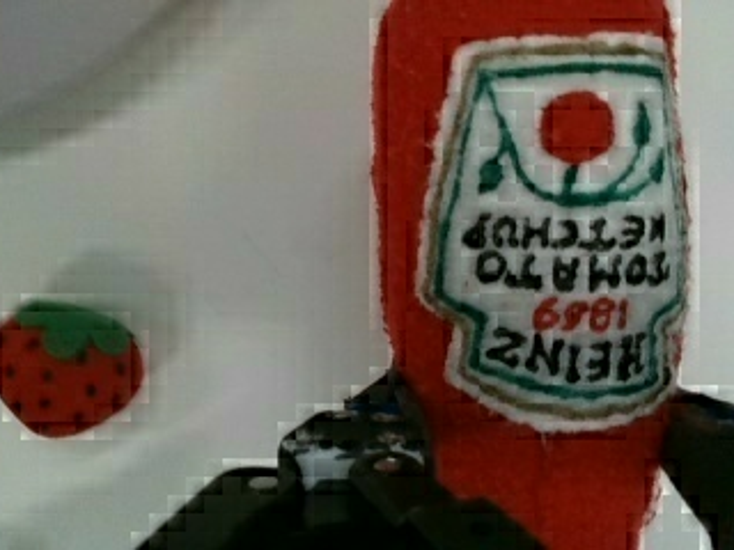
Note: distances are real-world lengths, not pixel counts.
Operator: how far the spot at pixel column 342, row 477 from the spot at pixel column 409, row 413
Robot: It's about 2.4 centimetres.
